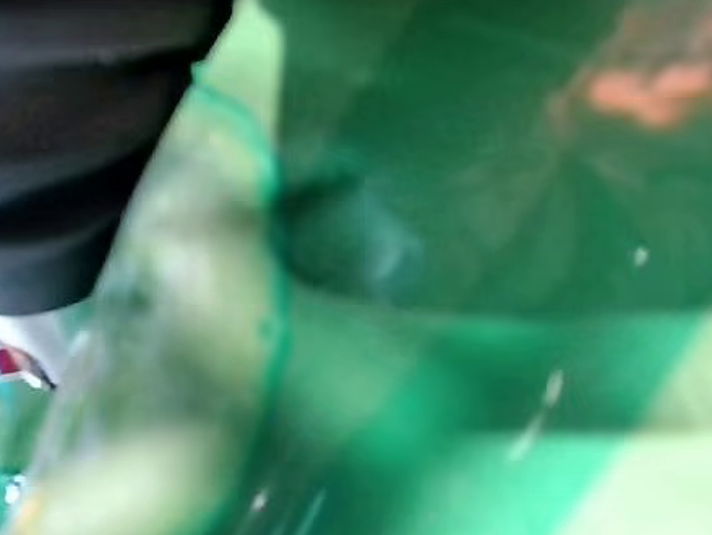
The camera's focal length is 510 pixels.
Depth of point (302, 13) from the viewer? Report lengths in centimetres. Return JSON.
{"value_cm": 9.0}

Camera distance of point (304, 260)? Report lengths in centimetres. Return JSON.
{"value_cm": 7.9}

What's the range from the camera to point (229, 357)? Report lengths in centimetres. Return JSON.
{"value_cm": 10.6}

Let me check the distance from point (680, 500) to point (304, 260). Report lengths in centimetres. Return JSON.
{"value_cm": 5.8}

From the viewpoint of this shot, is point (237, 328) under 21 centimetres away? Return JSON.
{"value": true}

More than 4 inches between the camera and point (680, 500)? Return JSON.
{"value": false}

